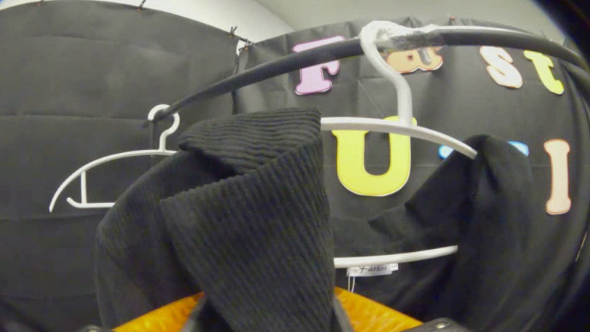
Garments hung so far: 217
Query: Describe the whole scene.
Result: A dark curved rail runs across the view with two white hangers on it, and a black ribbed garment is draped around the one on the right. Behind them is a black backdrop decorated with colorful letters. Orange-yellow parts, probably the gripper's fingers, show at the bottom edge.
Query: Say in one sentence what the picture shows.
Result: A black ribbed garment hangs partly on a white hanger from a dark rail, with black fabric and colorful letters behind it.
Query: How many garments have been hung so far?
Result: 217 garments
Query: Determine the distance from the spot at (349,197) to the spot at (319,103). Answer in centimeters. Just the number.
Result: 54.3
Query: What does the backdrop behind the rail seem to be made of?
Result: It seems to be made of cloth.
